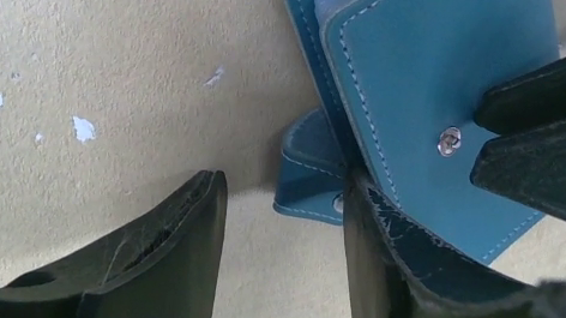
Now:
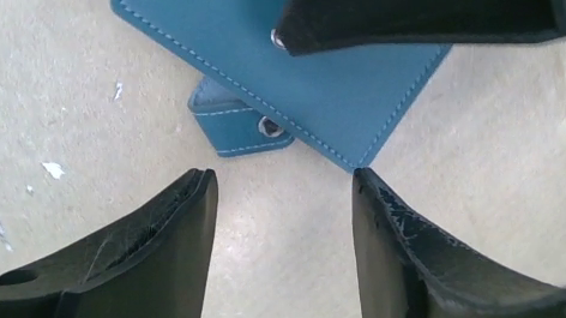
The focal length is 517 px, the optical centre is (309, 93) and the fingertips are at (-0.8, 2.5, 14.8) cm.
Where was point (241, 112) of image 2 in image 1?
[334, 178]
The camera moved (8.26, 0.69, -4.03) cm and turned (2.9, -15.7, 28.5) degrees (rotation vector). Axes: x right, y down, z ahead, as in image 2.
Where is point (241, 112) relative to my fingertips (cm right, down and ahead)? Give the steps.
Match in image 1: (334, 178)
Lens distortion: small
With the camera's turn undone = (334, 178) rotated by (-2.9, 15.7, -28.5) degrees = (525, 150)
Disparity in x = 525 − 241 = 284 px
Pixels from centre = 525 − 309 = 216 px
Depth = (focal length × move right − pixels from centre × move ahead) ÷ disparity = (517 × 8.26 − 216 × (-4.03)) ÷ 284 = (4270.42 − (-870.48)) ÷ 284 = 5140.9 ÷ 284 = 18.1 cm
Right of the camera = (x − centre x) × depth ÷ focal length = (241 − 309) × 18.1 ÷ 517 = -2.4 cm
Down from the camera = (y − centre y) × depth ÷ focal length = (112 − 93) × 18.1 ÷ 517 = 0.7 cm
From the fingertips = (right, down, depth) − fingertips = (-2.4, 0.7, 18.1) − (-0.8, 2.5, 14.8) = (-1.6, -1.8, 3.3) cm
Between the fingers? no
